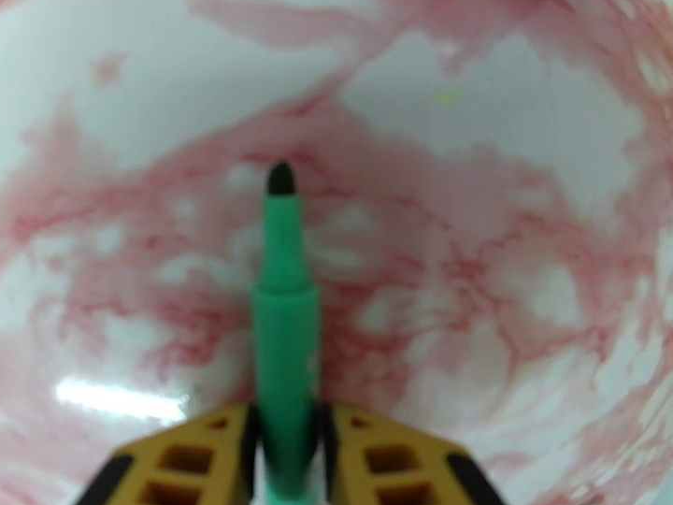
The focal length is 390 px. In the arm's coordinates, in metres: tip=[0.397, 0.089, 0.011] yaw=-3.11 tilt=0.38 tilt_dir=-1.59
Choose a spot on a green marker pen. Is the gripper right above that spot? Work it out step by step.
Green marker pen: pixel (284, 335)
Where the gripper would land: (302, 423)
Gap right in the picture: about -0.004 m
Gap up in the picture: about 0.029 m
Picture right, in the arm's axes = (cos(yaw), sin(yaw)) = (cos(-3.11), sin(-3.11)) = (-1.000, -0.032)
Picture up, in the arm's axes = (-sin(yaw), cos(yaw)) = (0.032, -1.000)
Move = gap right * picture right + gap up * picture up = -0.004 * (-1.000, -0.032) + 0.029 * (0.032, -1.000) = (0.005, -0.029) m
Goal = tip + move = (0.397, 0.089) + (0.005, -0.029) = (0.402, 0.060) m
Distance to move = sqrt(0.005^2 + (-0.029)^2) = 0.029 m
Lined up (within 0.02 m)? 0.029 >= 0.02, so no
